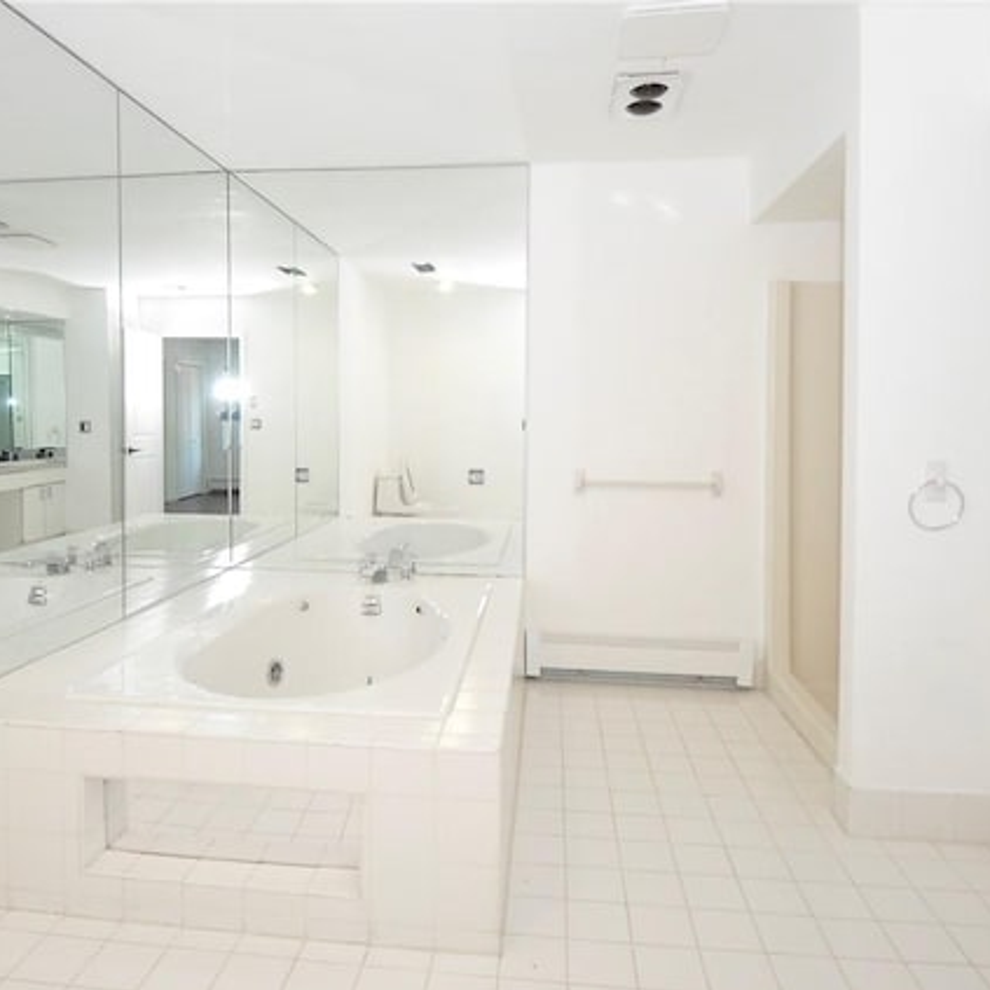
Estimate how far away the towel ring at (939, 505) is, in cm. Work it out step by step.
Endpoints: (907, 504), (965, 504)
Real size ≈ 16.9 cm
Apparent size = 965 − 907 = 58 px
Focal length ≈ 700 px
Depth = focal length × real size / apparent size = 700 × 16.9 / 58 = 204.0 cm
